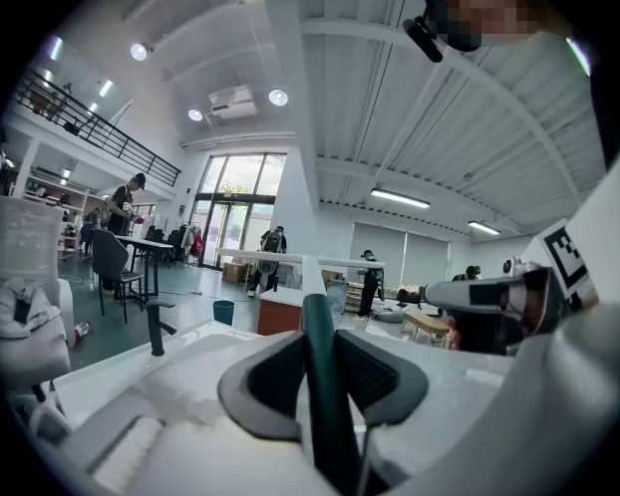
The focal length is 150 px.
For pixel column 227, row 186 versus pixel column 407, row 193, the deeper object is pixel column 227, row 186.
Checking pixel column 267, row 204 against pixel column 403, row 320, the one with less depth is pixel column 403, row 320.
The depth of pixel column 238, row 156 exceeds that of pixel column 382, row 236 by 89 cm.
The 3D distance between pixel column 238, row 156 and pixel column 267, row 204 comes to 248 cm.
